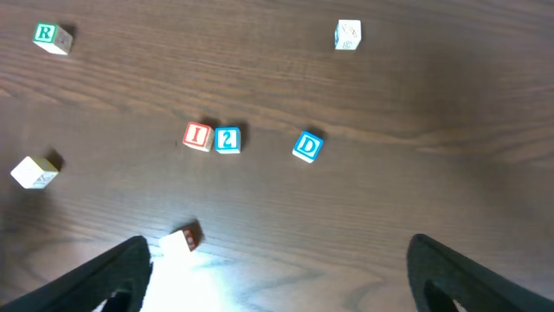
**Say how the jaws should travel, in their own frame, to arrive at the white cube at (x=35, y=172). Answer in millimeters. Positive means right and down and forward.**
-311, 99, 245

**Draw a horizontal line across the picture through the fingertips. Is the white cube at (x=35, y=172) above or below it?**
above

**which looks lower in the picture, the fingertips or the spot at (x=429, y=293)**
the spot at (x=429, y=293)

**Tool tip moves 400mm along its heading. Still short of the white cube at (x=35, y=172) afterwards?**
no

